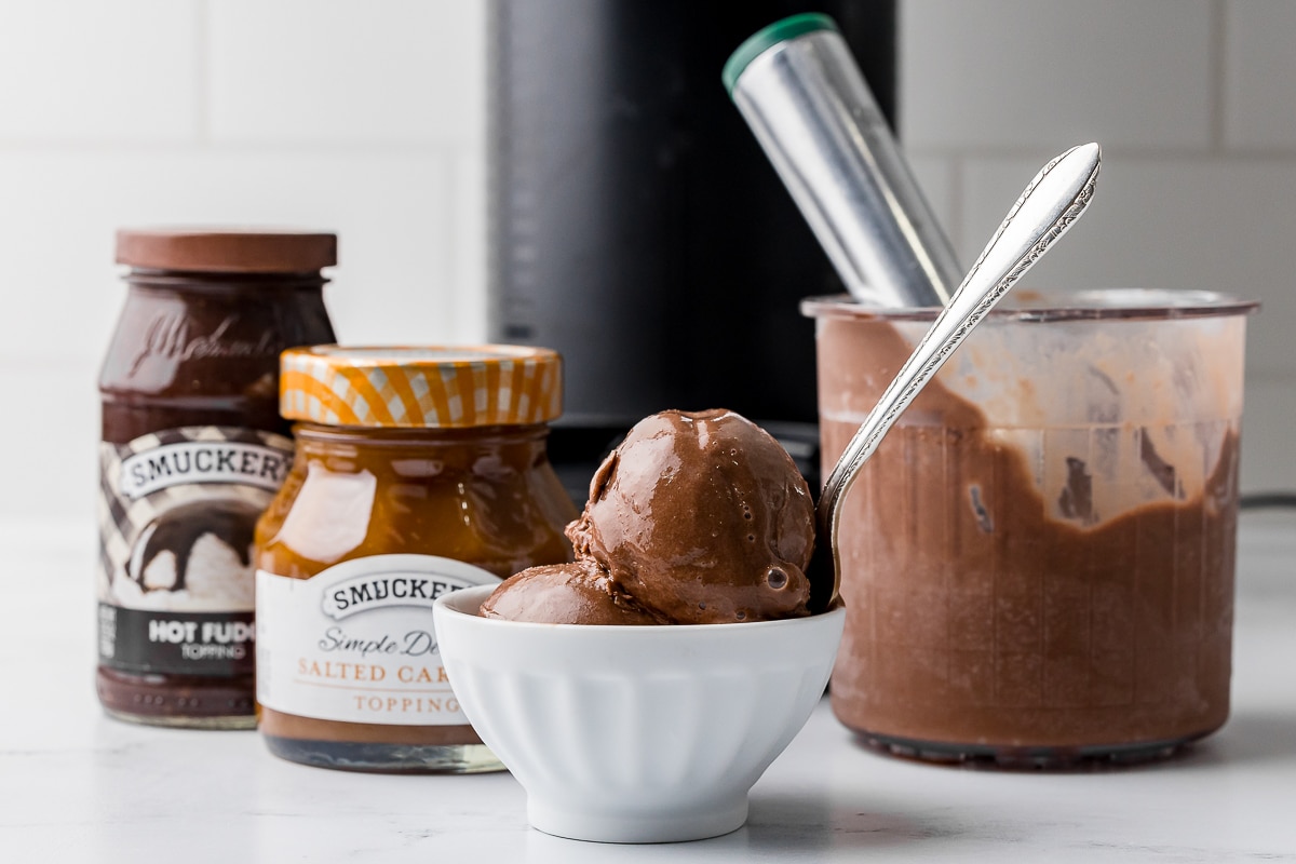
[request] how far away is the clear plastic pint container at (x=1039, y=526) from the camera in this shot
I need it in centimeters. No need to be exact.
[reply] 61 cm
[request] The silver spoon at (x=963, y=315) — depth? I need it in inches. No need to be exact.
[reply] 22 in
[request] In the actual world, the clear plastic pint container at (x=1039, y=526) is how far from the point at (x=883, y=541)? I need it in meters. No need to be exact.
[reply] 0.04 m
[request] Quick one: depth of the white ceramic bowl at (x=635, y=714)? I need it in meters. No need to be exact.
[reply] 0.55 m
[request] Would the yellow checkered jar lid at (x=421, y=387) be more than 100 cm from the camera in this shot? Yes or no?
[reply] No
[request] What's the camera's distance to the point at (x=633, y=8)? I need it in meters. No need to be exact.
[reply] 0.72 m
